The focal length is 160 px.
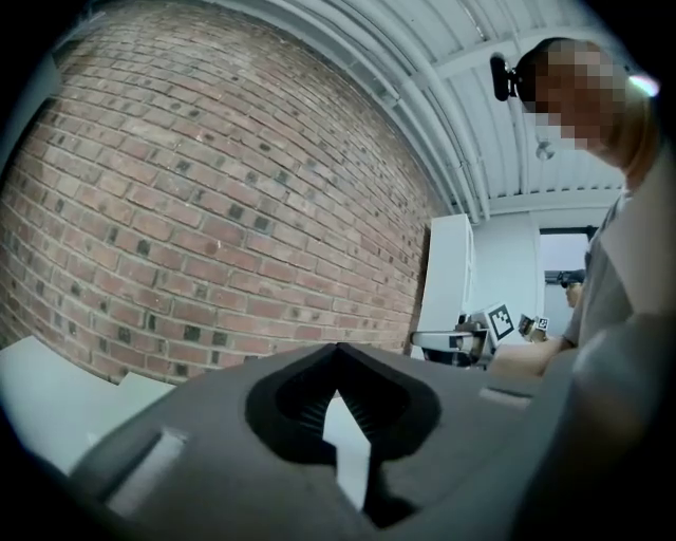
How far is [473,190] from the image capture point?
1.434 meters

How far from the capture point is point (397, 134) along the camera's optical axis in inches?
37.22

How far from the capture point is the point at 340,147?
0.611 meters

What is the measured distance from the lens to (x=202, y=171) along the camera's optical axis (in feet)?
1.034

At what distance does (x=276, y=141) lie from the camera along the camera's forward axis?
17.18 inches

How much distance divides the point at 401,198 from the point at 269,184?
0.804m

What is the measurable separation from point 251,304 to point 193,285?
165 millimetres

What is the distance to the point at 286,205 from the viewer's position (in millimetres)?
479

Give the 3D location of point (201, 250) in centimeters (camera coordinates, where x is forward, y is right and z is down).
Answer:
(33.5, -35.1, -4.7)

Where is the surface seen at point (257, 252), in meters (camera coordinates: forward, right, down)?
(0.429, -0.232, -0.050)

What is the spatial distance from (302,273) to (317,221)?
191mm

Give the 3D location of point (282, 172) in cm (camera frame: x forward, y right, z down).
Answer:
(46.2, -18.2, -31.7)

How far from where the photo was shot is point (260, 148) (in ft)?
1.340

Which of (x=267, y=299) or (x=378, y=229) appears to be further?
(x=378, y=229)

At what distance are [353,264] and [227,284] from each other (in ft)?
1.524

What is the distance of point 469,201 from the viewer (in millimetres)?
1410

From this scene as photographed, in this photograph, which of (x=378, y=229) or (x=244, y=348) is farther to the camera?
(x=378, y=229)

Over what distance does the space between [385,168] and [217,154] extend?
826 millimetres

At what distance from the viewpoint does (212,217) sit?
1.143ft

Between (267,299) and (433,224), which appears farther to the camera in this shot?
(433,224)

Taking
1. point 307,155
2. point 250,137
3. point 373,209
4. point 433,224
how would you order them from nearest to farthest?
point 250,137 < point 307,155 < point 373,209 < point 433,224

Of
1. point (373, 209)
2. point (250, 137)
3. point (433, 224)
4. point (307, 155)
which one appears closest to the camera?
point (250, 137)

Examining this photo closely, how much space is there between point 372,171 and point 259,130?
1.841 ft
